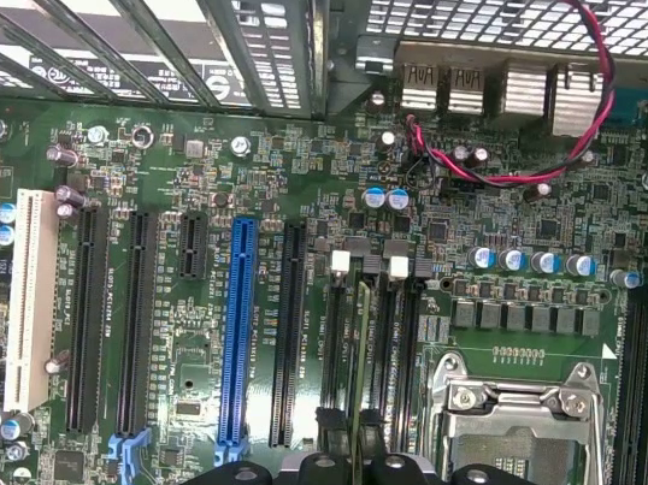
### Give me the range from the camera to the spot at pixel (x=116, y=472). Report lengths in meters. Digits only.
0.194

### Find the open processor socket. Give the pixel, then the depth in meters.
(x=520, y=418), 0.188 m

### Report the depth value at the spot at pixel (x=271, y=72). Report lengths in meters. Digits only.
0.144

